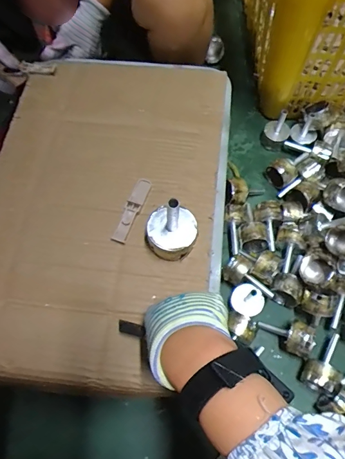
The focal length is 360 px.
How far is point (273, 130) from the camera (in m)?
0.849
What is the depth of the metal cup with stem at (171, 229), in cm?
43.6
